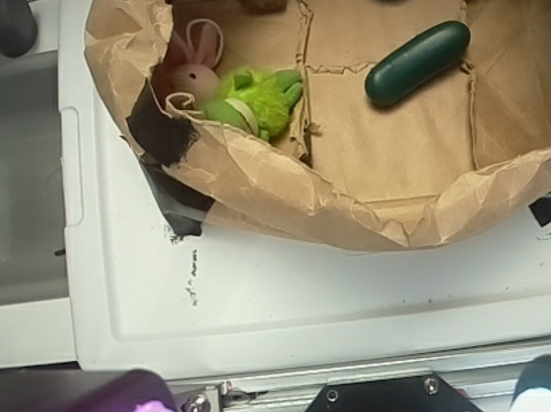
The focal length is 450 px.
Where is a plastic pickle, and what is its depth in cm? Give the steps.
Pixel: (415, 65)
Edges: (367, 96), (468, 29)
Size in pixels = sqrt((468 - 367)**2 + (96 - 29)**2) = 121 px
Real size ~ 7.4 cm
Depth = focal length * real size / size in pixels = 450 * 7.4 / 121 = 27.5 cm
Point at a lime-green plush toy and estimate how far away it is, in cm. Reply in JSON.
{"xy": [254, 101], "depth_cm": 25.5}
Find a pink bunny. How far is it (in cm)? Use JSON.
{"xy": [195, 62], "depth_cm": 28.1}
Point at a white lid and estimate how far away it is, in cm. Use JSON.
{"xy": [394, 287], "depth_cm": 27.7}
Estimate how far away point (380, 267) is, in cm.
27.9
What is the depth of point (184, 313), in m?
0.28
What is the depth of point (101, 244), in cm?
28.3
